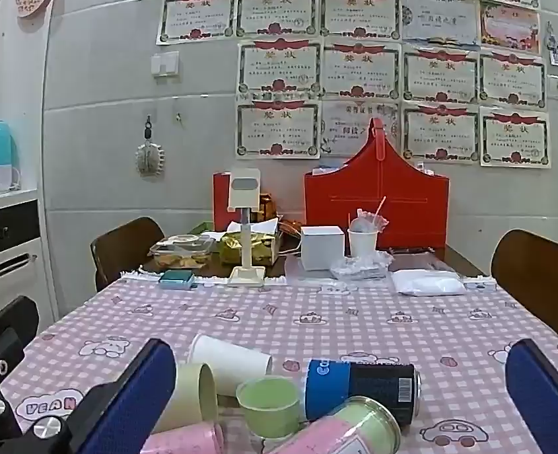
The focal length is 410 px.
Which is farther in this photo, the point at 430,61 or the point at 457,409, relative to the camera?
the point at 430,61

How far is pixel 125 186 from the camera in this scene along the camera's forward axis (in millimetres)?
1354

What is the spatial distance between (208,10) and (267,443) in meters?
1.28

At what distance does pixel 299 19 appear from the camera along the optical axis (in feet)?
3.88

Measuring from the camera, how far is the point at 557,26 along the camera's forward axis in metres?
1.05

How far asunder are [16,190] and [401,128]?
143.6cm

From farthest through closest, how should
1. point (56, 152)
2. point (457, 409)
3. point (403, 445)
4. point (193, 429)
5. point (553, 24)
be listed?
point (56, 152) > point (553, 24) > point (457, 409) > point (403, 445) > point (193, 429)

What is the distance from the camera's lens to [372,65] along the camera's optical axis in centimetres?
118.0

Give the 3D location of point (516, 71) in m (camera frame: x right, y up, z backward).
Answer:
(0.771, 0.525, -1.113)

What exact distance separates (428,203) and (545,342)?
61.2cm

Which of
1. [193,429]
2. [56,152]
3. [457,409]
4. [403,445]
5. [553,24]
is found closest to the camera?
[193,429]

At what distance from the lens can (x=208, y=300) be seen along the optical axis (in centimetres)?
72.8

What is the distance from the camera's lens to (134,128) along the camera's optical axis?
131.2 centimetres

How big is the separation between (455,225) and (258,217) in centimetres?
63.3

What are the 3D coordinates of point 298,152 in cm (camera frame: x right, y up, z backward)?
(5.9, 23.1, -126.0)

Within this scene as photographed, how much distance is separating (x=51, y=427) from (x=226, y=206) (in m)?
1.10

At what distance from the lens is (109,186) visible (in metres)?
1.36

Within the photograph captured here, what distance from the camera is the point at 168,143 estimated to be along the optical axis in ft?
4.29

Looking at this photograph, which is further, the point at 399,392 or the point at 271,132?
the point at 271,132

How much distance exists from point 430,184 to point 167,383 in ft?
3.42

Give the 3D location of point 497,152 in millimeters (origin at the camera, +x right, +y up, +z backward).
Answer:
(705, 248, -1176)

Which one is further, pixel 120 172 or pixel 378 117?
pixel 120 172

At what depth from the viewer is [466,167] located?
1.20 m
